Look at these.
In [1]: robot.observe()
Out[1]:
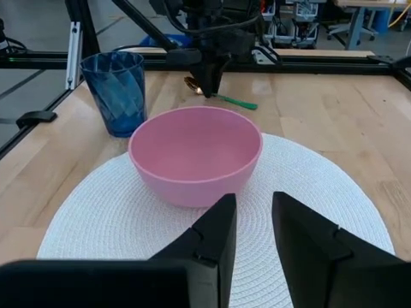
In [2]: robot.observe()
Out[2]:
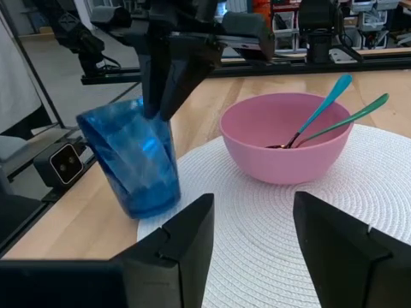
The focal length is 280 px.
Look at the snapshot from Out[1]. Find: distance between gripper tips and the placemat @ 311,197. It measures 25.4 cm.
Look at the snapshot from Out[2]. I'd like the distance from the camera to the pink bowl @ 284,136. Looks like 38.2 cm.
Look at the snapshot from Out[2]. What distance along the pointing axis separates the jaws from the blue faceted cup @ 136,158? About 15.2 cm along the axis.
